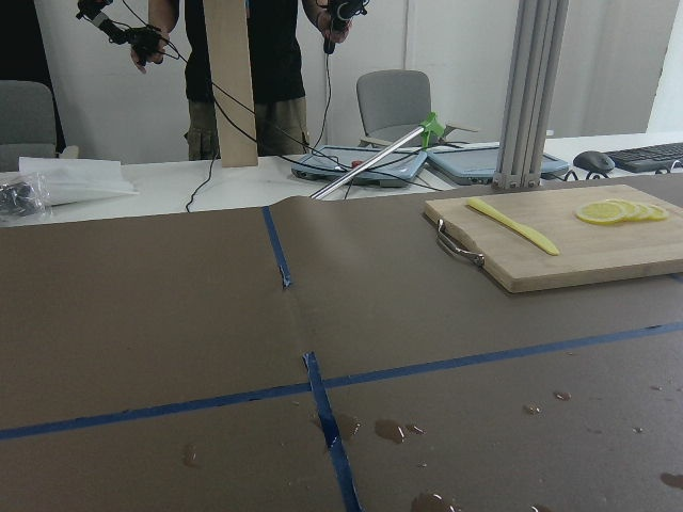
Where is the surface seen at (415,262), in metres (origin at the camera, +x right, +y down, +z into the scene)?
(0.082, 0.005, 0.552)

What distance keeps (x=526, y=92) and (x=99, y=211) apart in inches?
31.91

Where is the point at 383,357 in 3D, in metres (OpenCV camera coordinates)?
(0.034, 0.080, 0.401)

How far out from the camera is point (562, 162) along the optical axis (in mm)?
1188

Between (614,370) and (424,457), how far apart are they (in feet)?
0.59

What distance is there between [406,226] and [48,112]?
6.581 feet

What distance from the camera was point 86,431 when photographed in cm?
33.0

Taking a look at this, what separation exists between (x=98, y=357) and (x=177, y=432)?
0.389ft

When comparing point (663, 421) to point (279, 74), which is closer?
point (663, 421)

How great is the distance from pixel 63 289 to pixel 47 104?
1.93 m

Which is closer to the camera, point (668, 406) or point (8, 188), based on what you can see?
point (668, 406)

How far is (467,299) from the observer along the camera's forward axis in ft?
1.58

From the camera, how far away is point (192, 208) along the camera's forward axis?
3.312 ft

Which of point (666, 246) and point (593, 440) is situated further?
point (666, 246)

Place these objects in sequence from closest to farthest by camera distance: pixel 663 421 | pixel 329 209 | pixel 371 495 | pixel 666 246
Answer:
pixel 371 495 < pixel 663 421 < pixel 666 246 < pixel 329 209

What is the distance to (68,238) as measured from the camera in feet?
2.02

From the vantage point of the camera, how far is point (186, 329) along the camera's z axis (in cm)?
43.8

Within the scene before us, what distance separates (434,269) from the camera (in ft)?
1.77

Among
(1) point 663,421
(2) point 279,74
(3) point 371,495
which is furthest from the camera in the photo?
(2) point 279,74

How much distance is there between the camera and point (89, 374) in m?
0.38

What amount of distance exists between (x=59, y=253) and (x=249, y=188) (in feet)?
1.90

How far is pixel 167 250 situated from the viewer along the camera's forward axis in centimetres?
58.5

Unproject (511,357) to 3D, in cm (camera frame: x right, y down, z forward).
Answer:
(13.7, 8.0, 40.0)
